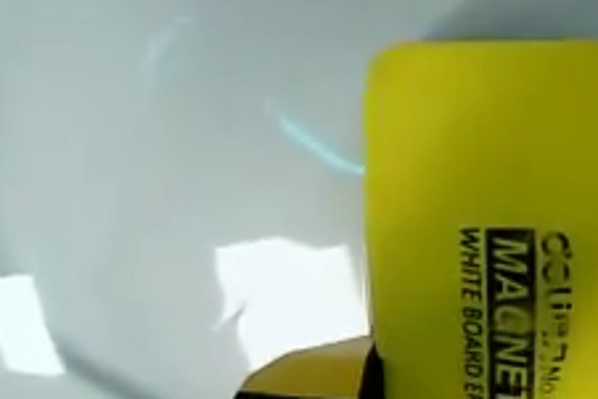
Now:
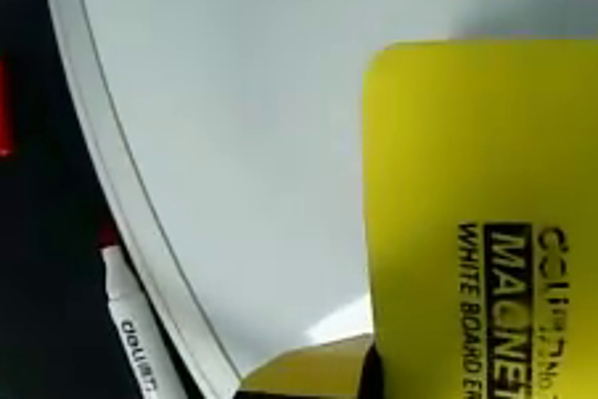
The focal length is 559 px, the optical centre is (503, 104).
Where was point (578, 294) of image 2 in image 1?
moved
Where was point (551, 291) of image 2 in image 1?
moved
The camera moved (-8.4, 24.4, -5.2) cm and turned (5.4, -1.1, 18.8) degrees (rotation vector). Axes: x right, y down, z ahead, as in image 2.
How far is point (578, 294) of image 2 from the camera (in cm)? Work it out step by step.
Same point in image 1: it moved, so can't triangulate
Depth by eye ≈ 9.6 cm
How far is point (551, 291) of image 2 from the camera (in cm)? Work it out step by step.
Same point in image 1: it moved, so can't triangulate
Depth by eye ≈ 9.5 cm
